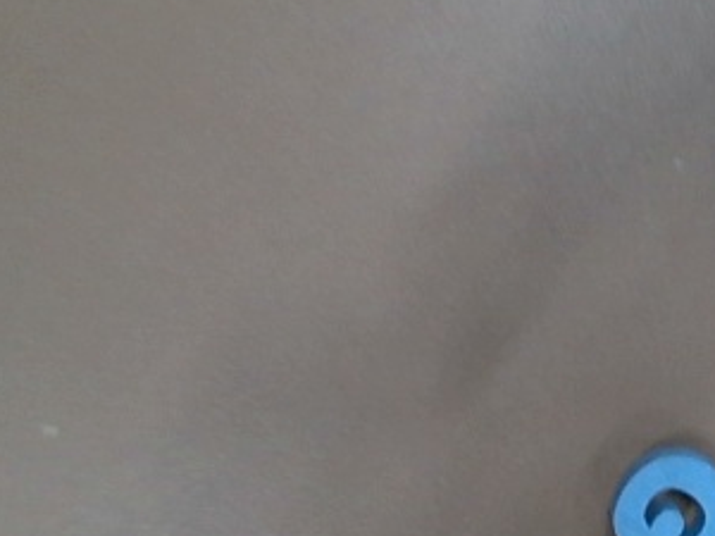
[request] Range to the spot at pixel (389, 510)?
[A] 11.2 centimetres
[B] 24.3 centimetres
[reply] B
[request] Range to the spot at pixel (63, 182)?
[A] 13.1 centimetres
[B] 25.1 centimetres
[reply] B
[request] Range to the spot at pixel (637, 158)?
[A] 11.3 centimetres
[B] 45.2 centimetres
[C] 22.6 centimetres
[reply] C
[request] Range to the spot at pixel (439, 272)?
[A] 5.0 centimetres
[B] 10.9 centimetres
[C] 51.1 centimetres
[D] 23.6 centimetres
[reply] D
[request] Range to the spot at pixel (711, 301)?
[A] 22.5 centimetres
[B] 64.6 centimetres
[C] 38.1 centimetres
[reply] A
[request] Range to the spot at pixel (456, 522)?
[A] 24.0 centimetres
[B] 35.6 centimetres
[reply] A
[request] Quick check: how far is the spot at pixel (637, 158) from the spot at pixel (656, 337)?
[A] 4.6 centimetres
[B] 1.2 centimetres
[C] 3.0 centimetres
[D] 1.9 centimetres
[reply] A
